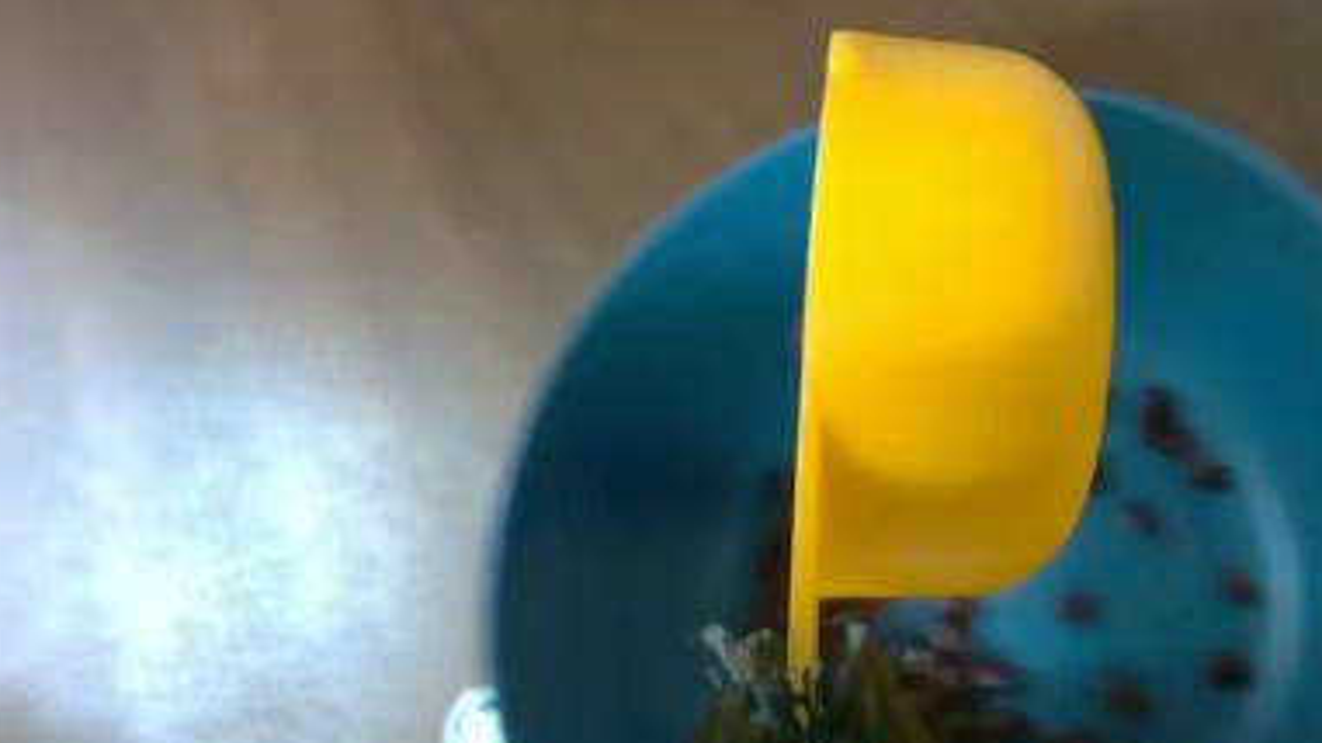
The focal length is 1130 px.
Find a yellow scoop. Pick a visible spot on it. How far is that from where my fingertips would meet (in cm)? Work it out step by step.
Where the fingertips would meet: pixel (820, 692), depth ≈ 9.5 cm
Yellow scoop: pixel (959, 206), depth ≈ 10.5 cm
Ahead = object depth − fingertip depth = 10.5 − 9.5 = 1.0 cm
Right of the fingertips ≈ 1.3 cm
Down from the fingertips ≈ -4.2 cm
Straight-line distance = √(ahead² + right² + down²) = √(1.0² + 1.3² + (-4.2)²) = 4.5 cm
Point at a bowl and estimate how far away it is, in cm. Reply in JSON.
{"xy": [1261, 560], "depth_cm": 22.3}
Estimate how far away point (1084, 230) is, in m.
0.109
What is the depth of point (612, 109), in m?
0.419
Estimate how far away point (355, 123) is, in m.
0.473
